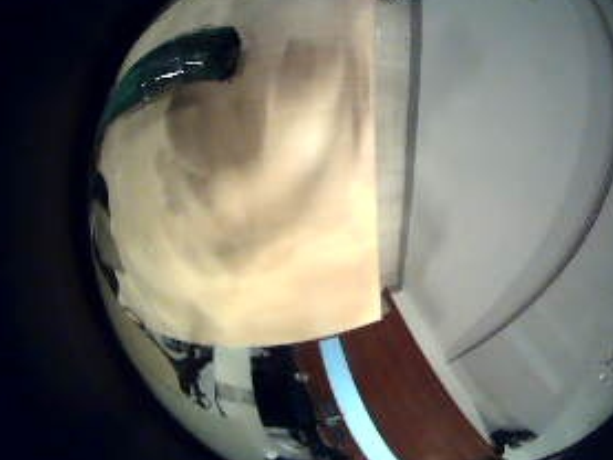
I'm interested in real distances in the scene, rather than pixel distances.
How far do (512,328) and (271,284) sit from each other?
767mm

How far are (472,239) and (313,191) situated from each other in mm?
661

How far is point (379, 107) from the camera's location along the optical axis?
2.005 feet

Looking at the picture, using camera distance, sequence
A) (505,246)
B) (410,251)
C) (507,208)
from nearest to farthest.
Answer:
(507,208) < (505,246) < (410,251)

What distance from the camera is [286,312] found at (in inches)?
8.35

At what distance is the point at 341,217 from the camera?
131 mm

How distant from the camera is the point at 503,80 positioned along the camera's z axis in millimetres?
94

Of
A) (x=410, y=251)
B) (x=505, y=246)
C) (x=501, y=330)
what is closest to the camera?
(x=505, y=246)

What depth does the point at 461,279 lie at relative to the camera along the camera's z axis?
1.687 ft

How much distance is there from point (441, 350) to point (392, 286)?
2.449 feet

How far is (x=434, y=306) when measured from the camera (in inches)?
32.66

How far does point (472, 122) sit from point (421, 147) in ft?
1.12

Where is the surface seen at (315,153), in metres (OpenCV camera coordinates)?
(0.003, -0.047, 0.102)

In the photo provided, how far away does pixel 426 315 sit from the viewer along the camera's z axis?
100.3 cm

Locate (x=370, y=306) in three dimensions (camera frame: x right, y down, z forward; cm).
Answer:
(8.3, 11.5, 22.4)

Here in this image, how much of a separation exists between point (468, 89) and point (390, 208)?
2.589ft

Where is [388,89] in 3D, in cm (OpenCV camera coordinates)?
(31.8, -67.5, 55.4)

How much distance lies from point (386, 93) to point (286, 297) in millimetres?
887

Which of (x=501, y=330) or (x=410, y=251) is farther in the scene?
(x=410, y=251)

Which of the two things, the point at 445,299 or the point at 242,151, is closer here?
the point at 242,151

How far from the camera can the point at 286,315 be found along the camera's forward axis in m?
0.22

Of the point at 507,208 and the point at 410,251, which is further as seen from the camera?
the point at 410,251

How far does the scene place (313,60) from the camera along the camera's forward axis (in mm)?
68
